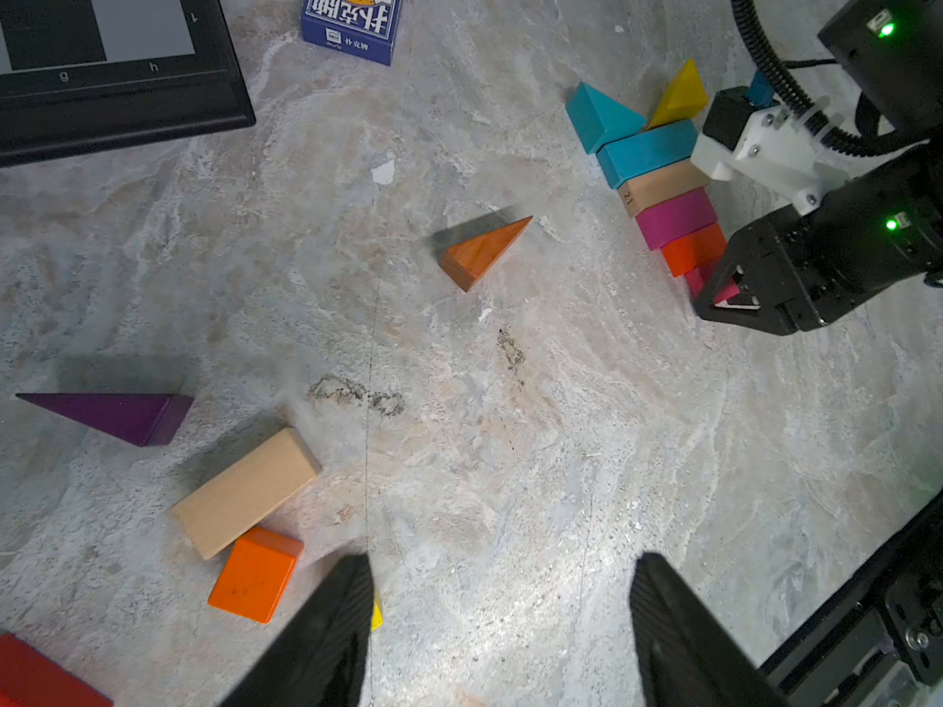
check: width of the orange cube at column 247, row 592 < 1.4 centimetres?
Answer: no
Depth to the orange cube at column 247, row 592, please. Roughly is fine. Tell me briefly.
Answer: Roughly 21 centimetres from the viewpoint.
